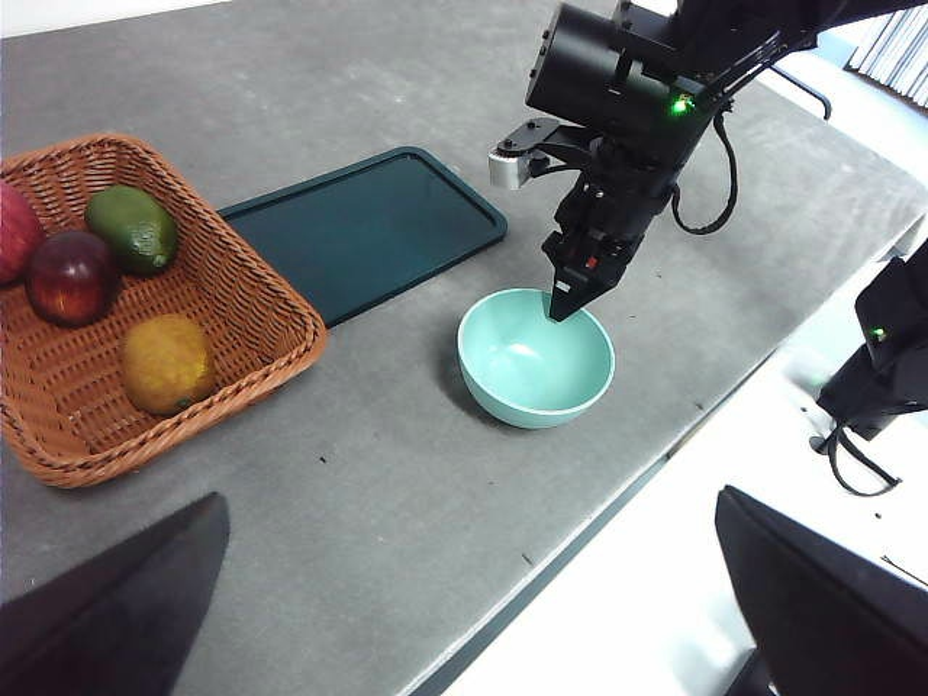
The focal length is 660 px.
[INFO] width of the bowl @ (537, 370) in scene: 11.9 cm
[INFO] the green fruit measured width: 4.8 cm
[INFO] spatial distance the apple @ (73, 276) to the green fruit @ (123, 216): 6.5 cm
